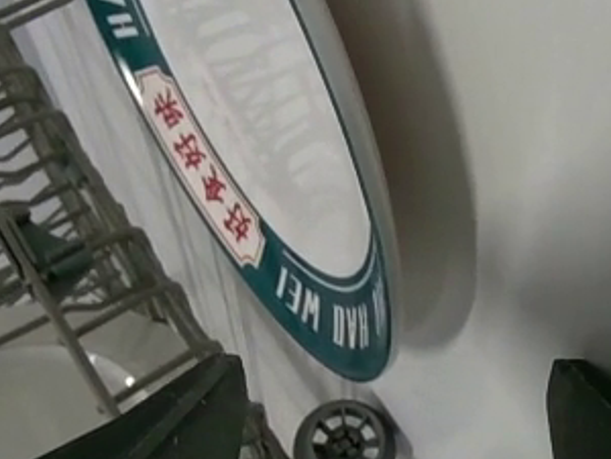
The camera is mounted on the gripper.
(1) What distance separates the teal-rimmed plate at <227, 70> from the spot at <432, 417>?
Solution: 11.3cm
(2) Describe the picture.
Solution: A white oval dish with a teal rim and lettering is on a pale surface, near a wire rack and a round dark slotted piece, with dark gripper fingers at the bottom edge.
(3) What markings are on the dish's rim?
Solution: The rim has white Latin letters and red Chinese characters in a pale panel.
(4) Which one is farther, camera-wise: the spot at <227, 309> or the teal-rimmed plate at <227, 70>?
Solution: the spot at <227, 309>
